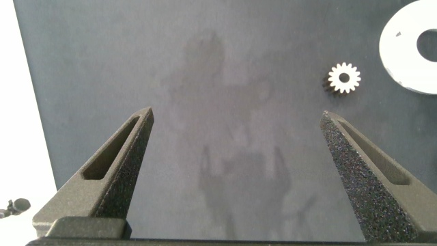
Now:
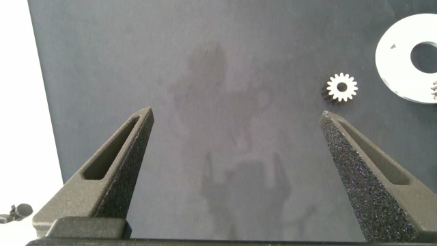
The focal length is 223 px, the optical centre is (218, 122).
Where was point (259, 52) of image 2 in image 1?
[257, 42]
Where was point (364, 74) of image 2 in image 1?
[367, 63]
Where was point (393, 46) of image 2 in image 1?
[399, 33]
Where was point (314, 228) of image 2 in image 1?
[314, 224]
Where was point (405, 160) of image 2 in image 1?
[409, 153]
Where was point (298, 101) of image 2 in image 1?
[298, 93]
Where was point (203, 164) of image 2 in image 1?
[200, 159]
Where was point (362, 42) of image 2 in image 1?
[366, 30]
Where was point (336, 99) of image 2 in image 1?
[338, 90]
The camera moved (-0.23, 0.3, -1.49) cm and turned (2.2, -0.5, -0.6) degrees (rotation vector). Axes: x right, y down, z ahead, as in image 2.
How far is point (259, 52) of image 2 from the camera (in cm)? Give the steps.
In image 1: (257, 42)
Lens distortion: small
With the camera's turn undone = (257, 42) rotated by (-2.2, 0.5, 0.6) degrees = (259, 52)
Parallax in x = 259 − 259 = 0 px, too small to triangulate
Depth ≈ 36.7 cm
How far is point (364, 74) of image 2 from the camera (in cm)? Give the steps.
In image 1: (367, 63)
Lens distortion: small
With the camera's turn undone = (367, 63) rotated by (-2.2, 0.5, 0.6) degrees = (369, 73)
Parallax in x = 369 − 364 = 5 px, too small to triangulate
Depth ≈ 34.4 cm
